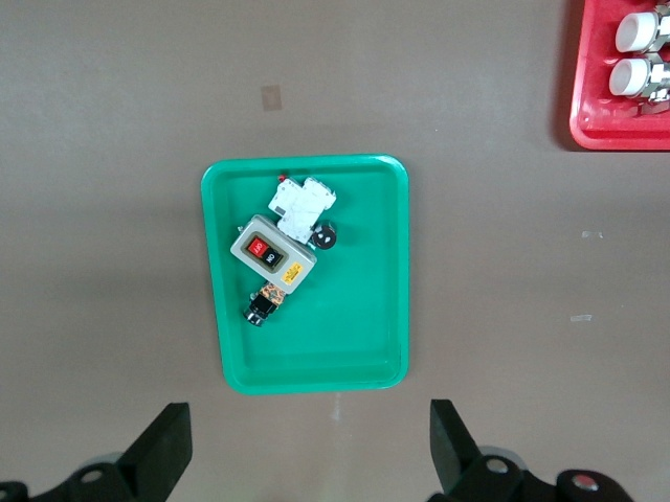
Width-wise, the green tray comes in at 10.4in.
